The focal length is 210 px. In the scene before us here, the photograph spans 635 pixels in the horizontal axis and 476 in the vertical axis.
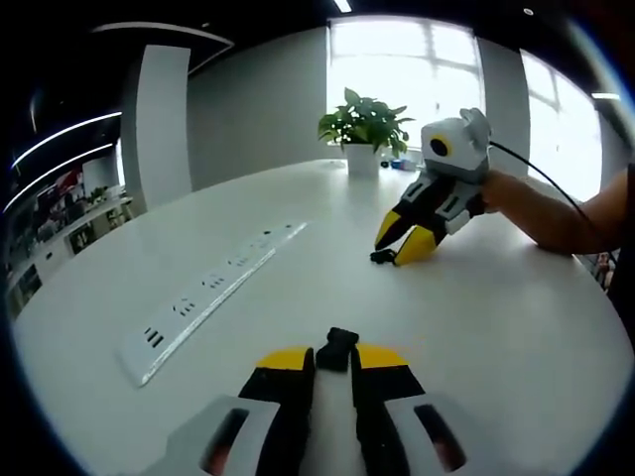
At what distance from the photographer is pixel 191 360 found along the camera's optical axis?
10.6 cm

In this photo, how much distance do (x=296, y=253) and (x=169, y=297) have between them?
148 mm

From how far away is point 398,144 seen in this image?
747 millimetres

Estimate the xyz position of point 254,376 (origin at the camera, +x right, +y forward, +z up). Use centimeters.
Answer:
(-3.1, 7.4, -5.4)

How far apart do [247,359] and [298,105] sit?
2.519 m

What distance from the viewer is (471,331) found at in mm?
123

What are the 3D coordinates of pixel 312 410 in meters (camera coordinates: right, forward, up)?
(-0.008, 0.086, -0.084)

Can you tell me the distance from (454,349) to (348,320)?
8.1cm

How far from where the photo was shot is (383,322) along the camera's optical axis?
142mm

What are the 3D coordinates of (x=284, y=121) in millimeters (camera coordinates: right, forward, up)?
(-495, 2075, 1476)

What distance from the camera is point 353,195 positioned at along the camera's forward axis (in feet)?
1.536

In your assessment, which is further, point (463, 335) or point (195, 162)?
point (195, 162)

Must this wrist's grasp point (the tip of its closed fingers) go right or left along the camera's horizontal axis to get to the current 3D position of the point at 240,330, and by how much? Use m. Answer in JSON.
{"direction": "left", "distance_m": 0.060}

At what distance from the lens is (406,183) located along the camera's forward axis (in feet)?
2.095

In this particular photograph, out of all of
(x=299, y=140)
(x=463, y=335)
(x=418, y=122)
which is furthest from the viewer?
(x=299, y=140)

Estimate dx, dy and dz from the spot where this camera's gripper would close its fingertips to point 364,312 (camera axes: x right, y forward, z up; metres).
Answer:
(0.031, 0.027, 0.002)

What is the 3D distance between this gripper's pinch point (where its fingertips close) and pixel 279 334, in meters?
0.033

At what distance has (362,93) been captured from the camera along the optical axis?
1.816 m

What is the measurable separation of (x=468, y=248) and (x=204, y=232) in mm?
396

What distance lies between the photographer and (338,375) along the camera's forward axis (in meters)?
0.106

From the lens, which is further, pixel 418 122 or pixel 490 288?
pixel 418 122

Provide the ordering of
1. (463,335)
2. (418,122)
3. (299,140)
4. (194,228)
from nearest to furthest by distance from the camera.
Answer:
(463,335) < (194,228) < (418,122) < (299,140)

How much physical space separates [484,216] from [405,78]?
2.172 meters

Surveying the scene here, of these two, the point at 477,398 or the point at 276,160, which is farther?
the point at 276,160

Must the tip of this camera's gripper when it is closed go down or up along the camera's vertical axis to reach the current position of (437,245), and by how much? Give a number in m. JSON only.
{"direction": "up", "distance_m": 0.054}

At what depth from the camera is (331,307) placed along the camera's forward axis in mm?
158

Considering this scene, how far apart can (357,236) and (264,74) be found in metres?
2.741
